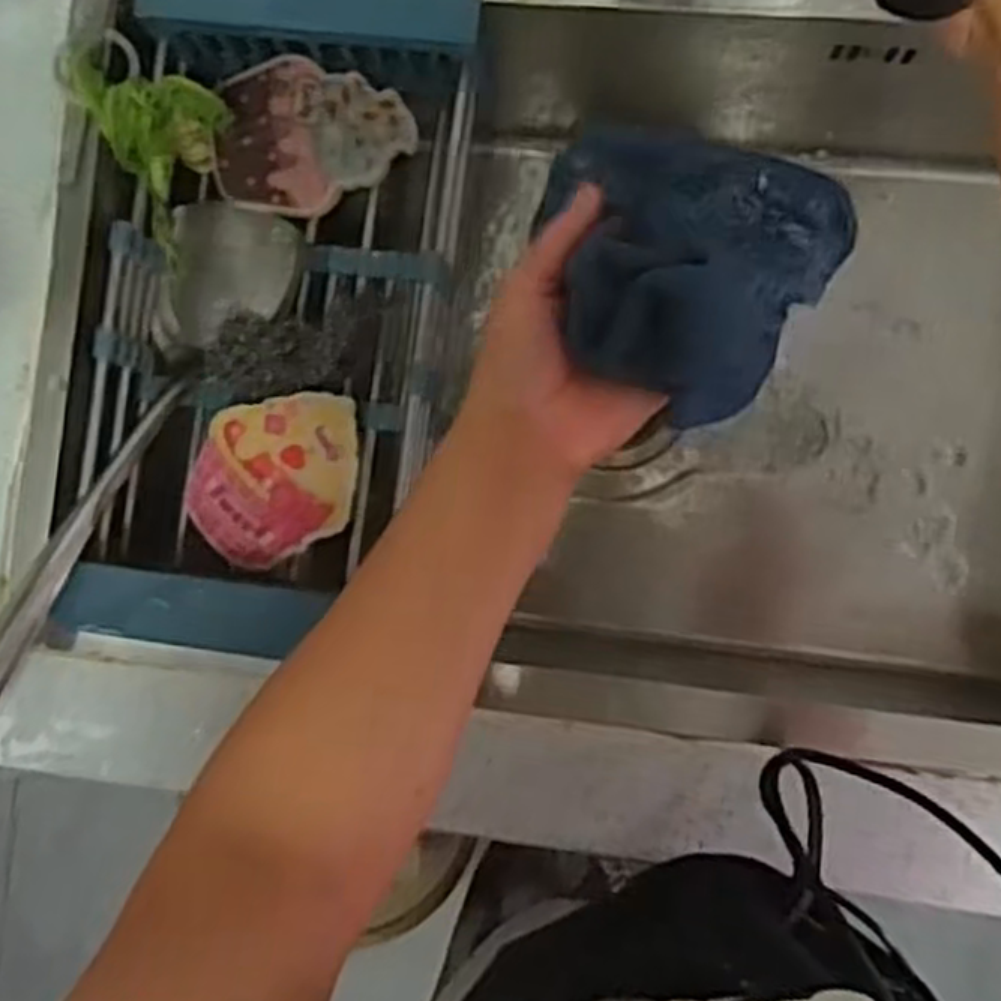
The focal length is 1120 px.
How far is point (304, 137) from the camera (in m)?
0.653
